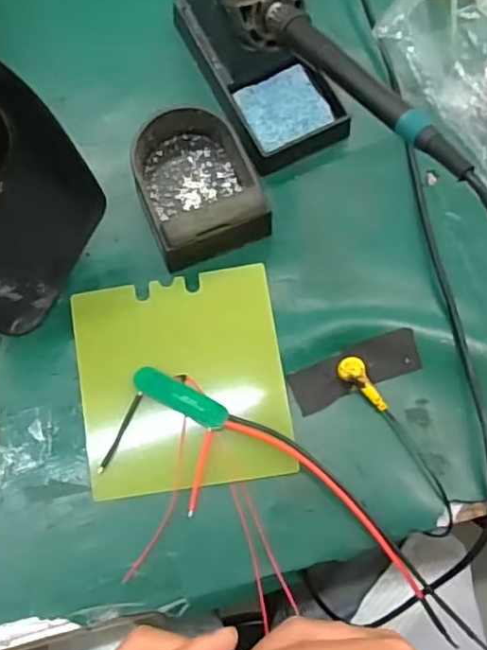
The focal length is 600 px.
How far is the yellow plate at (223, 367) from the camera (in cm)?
39.2
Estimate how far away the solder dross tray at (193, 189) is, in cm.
40.2
